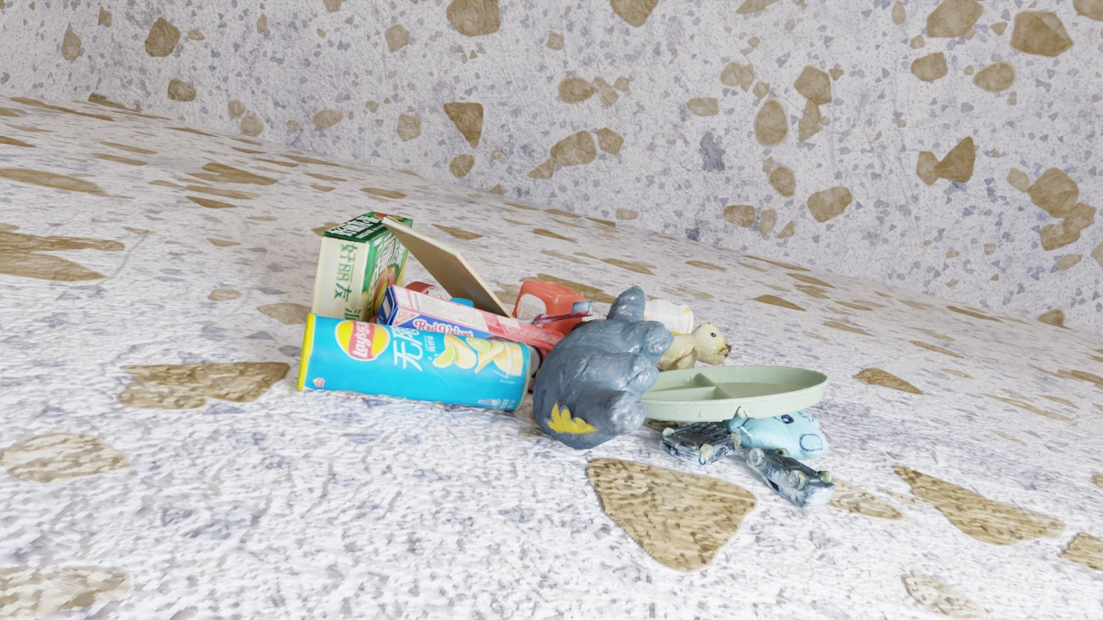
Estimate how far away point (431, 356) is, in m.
0.72
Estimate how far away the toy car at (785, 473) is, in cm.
73.7
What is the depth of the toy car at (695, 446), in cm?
76.5
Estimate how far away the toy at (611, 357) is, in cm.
75.3
